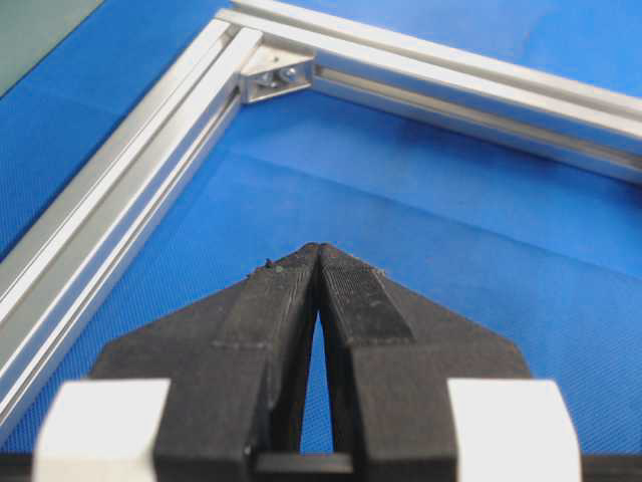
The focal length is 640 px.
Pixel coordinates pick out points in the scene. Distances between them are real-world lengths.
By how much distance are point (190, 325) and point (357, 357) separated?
0.083 feet

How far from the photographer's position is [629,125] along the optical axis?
0.272 m

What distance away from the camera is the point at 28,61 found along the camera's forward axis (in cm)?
33.0

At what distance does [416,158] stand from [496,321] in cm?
9.0

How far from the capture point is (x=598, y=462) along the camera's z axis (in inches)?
2.64

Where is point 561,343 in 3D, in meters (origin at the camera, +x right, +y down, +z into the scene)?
(0.096, 0.041, 0.244)

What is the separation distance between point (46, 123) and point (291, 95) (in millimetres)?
119

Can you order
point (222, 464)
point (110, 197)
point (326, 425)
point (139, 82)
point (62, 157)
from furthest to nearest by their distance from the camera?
point (139, 82)
point (62, 157)
point (110, 197)
point (326, 425)
point (222, 464)

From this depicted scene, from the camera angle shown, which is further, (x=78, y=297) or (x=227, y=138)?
(x=227, y=138)

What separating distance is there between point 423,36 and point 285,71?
4.03 inches

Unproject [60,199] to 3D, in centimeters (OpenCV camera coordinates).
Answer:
(-9.7, -1.5, 24.7)

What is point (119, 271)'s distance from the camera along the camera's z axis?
25.0 cm

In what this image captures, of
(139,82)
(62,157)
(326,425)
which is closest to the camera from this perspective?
(326,425)

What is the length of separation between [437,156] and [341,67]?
2.47 inches

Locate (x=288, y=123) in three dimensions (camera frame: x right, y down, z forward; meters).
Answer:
(-0.010, -0.056, 0.312)

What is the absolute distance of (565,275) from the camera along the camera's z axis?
0.264 metres

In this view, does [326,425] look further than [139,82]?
No

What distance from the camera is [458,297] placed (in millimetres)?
255

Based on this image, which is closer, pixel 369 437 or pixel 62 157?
pixel 369 437

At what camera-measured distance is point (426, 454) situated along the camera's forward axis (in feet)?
0.206

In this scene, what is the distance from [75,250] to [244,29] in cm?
14.3

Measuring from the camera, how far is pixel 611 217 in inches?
11.16

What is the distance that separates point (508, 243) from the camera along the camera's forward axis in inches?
10.73
